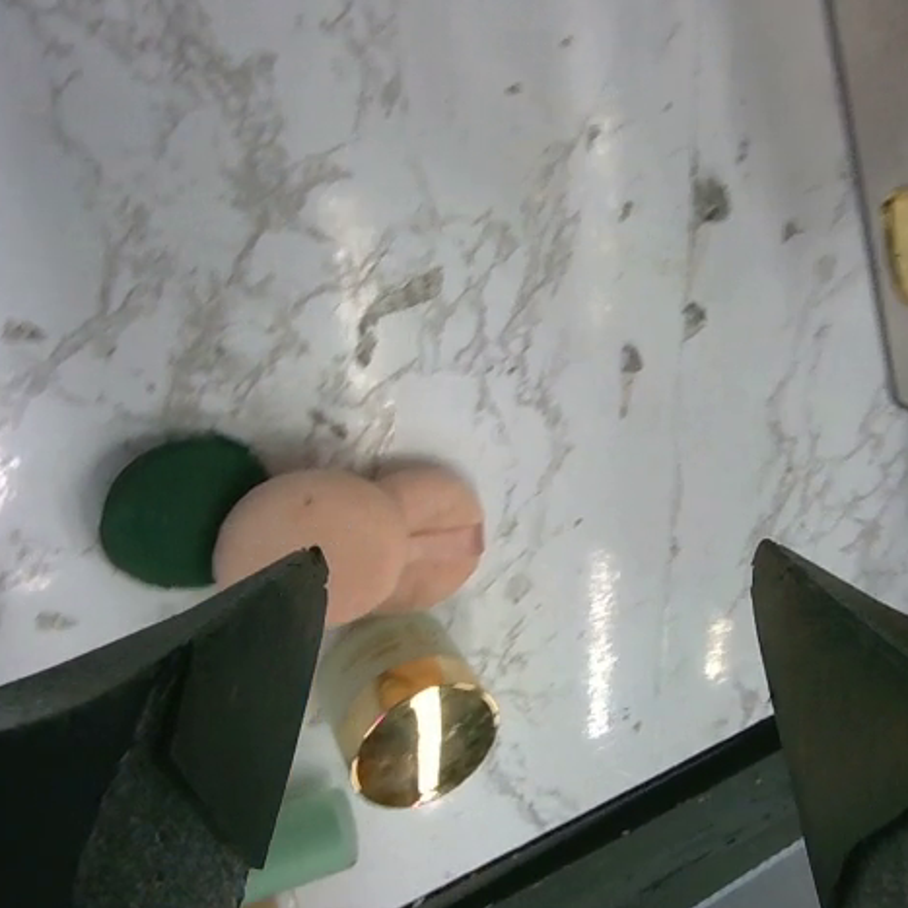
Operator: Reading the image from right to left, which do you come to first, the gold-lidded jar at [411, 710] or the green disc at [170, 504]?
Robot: the gold-lidded jar
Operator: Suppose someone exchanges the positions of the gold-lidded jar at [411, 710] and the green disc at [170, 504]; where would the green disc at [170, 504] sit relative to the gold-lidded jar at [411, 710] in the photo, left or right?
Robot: right
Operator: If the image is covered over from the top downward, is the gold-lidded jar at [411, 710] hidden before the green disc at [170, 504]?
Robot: no
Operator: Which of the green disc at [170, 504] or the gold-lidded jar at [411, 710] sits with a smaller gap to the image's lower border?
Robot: the gold-lidded jar
